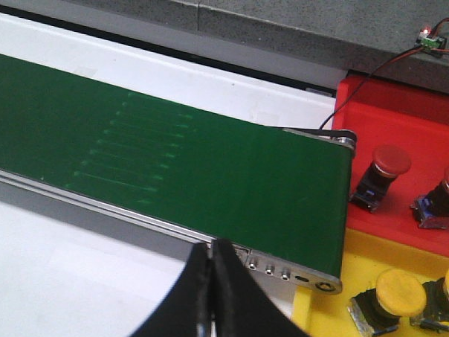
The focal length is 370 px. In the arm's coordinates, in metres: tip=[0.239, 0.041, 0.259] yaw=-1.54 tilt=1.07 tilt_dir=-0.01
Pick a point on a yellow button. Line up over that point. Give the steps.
Yellow button: pixel (400, 291)
Where the gripper would land: below the picture
Gap right in the picture ≈ 0.159 m
Gap up in the picture ≈ 0.066 m
Picture right, in the arm's axes = (cos(yaw), sin(yaw)) = (cos(-1.54), sin(-1.54)) = (0.031, -1.000)
Picture up, in the arm's axes = (-sin(yaw), cos(yaw)) = (1.000, 0.031)
Move = gap right × picture right + gap up × picture up = 0.159 × (0.031, -1.000) + 0.066 × (1.000, 0.031) = (0.071, -0.157) m
New position = tip + move = (0.239, 0.041) + (0.071, -0.157) = (0.310, -0.116) m
Length of the move = √(0.071² + (-0.157)²) = 0.172 m
Lined up already (within 0.02 m)? 0.172 ≥ 0.02, so no
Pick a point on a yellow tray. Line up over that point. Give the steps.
Yellow tray: pixel (322, 315)
Where the gripper would land: below the picture
Gap right in the picture ≈ 0.119 m
Gap up in the picture ≈ 0.072 m
Picture right, in the arm's axes = (cos(yaw), sin(yaw)) = (cos(-1.54), sin(-1.54)) = (0.031, -1.000)
Picture up, in the arm's axes = (-sin(yaw), cos(yaw)) = (1.000, 0.031)
Move = gap right × picture right + gap up × picture up = 0.119 × (0.031, -1.000) + 0.072 × (1.000, 0.031) = (0.076, -0.117) m
New position = tip + move = (0.239, 0.041) + (0.076, -0.117) = (0.315, -0.076) m
Length of the move = √(0.076² + (-0.117)²) = 0.140 m
Lined up already (within 0.02 m)? 0.140 ≥ 0.02, so no
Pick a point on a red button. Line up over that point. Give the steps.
Red button: pixel (392, 159)
Where the gripper would land: below the picture
Gap right in the picture ≈ 0.193 m
Gap up in the picture ≈ 0.200 m
Picture right, in the arm's axes = (cos(yaw), sin(yaw)) = (cos(-1.54), sin(-1.54)) = (0.031, -1.000)
Picture up, in the arm's axes = (-sin(yaw), cos(yaw)) = (1.000, 0.031)
Move = gap right × picture right + gap up × picture up = 0.193 × (0.031, -1.000) + 0.200 × (1.000, 0.031) = (0.206, -0.187) m
New position = tip + move = (0.239, 0.041) + (0.206, -0.187) = (0.445, -0.146) m
Length of the move = √(0.206² + (-0.187)²) = 0.278 m
Lined up already (within 0.02 m)? 0.278 ≥ 0.02, so no
